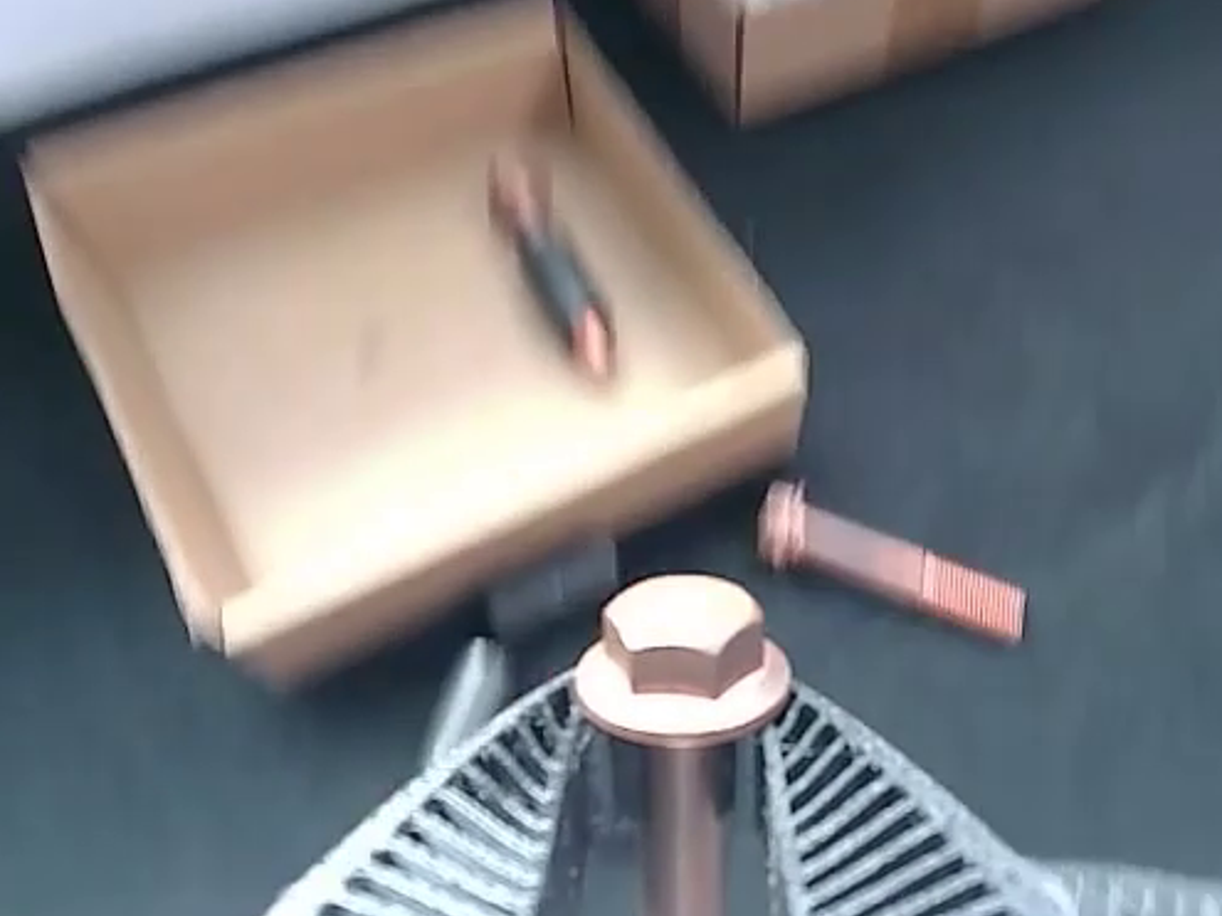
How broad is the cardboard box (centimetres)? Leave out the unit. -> 16.7
